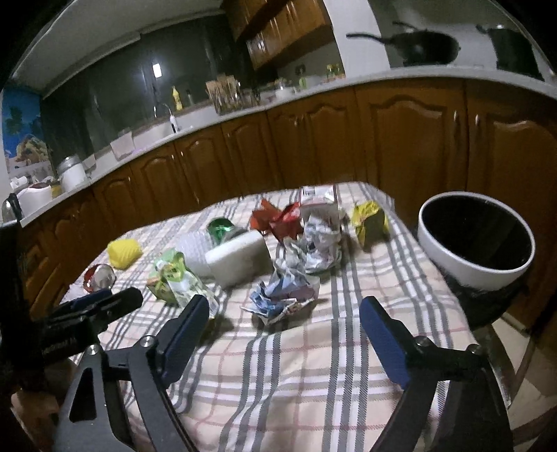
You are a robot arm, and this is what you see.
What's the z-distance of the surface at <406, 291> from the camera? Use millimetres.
It's roughly 191 mm from the lens.
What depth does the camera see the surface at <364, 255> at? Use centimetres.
26.1 cm, roughly.
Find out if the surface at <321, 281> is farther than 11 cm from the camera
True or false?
True
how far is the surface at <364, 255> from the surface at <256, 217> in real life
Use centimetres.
Around 18.4 cm, point to point.
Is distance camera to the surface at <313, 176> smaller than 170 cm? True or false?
True
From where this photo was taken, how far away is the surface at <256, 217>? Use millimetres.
Somewhere near 355 mm.
